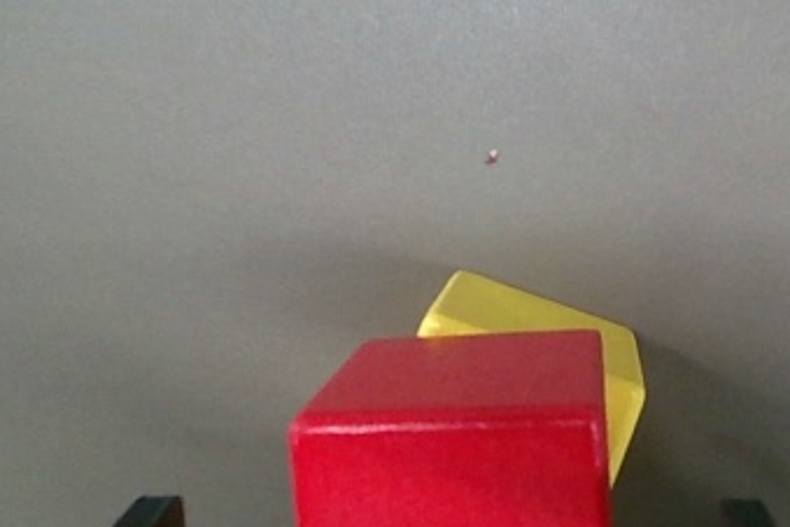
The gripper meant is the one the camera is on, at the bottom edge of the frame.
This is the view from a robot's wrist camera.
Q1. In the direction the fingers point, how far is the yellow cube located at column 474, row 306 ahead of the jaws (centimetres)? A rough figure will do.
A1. approx. 5 cm

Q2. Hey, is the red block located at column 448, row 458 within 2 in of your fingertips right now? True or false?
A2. true

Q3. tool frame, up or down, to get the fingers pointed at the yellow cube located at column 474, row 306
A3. up

